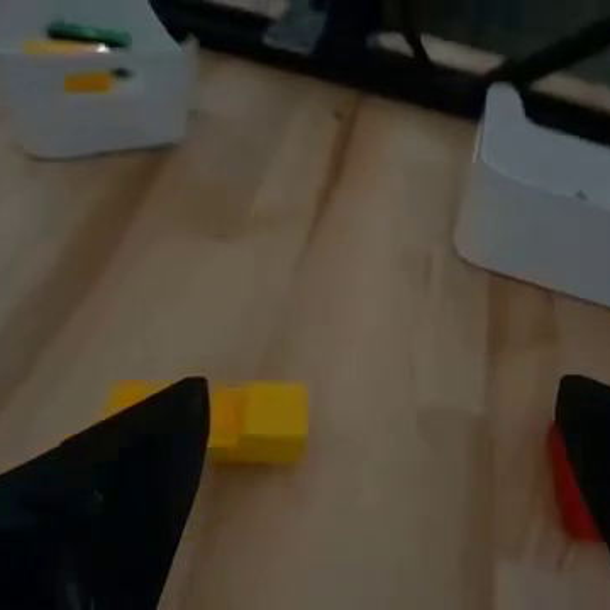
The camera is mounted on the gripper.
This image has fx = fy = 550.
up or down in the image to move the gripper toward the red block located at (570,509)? down
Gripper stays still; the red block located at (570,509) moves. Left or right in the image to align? left
